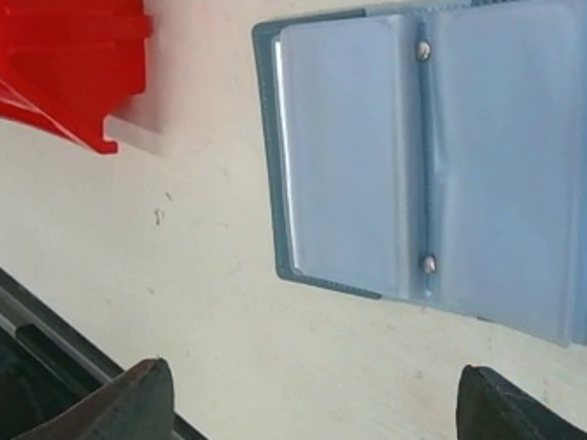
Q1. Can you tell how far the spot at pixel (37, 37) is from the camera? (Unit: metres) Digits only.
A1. 0.319

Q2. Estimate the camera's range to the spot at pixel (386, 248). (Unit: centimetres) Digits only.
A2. 27.4

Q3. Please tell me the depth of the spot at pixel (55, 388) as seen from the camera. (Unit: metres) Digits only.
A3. 0.502

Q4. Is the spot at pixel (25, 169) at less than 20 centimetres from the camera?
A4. No.

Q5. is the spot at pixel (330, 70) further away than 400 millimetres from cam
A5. No.

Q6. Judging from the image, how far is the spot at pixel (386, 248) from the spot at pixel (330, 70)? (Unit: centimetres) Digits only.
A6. 6.6

